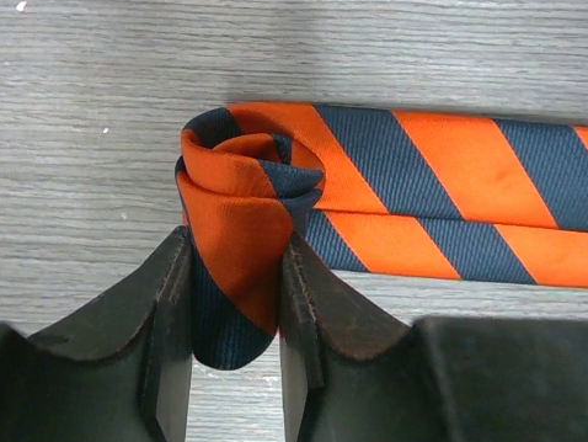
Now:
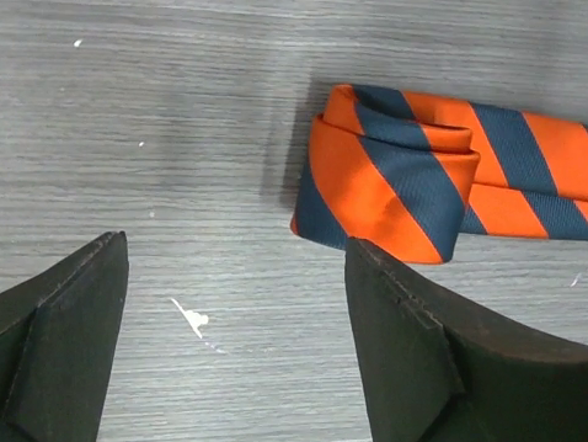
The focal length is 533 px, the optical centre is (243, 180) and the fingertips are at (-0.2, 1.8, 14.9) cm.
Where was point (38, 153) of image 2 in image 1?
out of view
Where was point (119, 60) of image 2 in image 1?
[73, 27]
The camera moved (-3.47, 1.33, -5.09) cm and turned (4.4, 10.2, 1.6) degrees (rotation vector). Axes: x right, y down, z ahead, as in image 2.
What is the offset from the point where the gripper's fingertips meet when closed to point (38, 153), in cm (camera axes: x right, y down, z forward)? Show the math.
Same point in image 1: out of view, so can't triangulate
Estimated depth ~ 21.1 cm
Right of the camera = (x - centre x) * depth / focal length = (38 - 243) * 21.1 / 533 = -8.1 cm
Down from the camera = (y - centre y) * depth / focal length = (153 - 180) * 21.1 / 533 = -1.1 cm
Offset = (right, down, depth) - fingertips = (-8.1, -1.1, 21.1) - (-0.2, 1.8, 14.9) = (-7.9, -2.9, 6.2) cm
Between the fingers? no
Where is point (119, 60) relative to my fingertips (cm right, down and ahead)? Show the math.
Same point in image 1: (73, 27)
Lens distortion: small
Corrected for the turn = (73, 27) rotated by (-4.4, -10.2, -1.6) degrees = (-39, 67)
Disparity in x = -39 - 119 = -158 px
Pixels from centre = -39 - 243 = -282 px
Depth = (focal length * move right - pixels from centre * move ahead) / disparity = (533 * (-3.47) - (-282) * (-5.09)) / (-158) = (-1849.51 - 1435.38) / (-158) = -3284.89 / (-158) = 20.8 cm
Right of the camera = (x - centre x) * depth / focal length = (119 - 243) * 20.8 / 533 = -4.8 cm
Down from the camera = (y - centre y) * depth / focal length = (60 - 180) * 20.8 / 533 = -4.7 cm
Offset = (right, down, depth) - fingertips = (-4.8, -4.7, 20.8) - (-0.2, 1.8, 14.9) = (-4.6, -6.5, 5.9) cm
Between the fingers? no
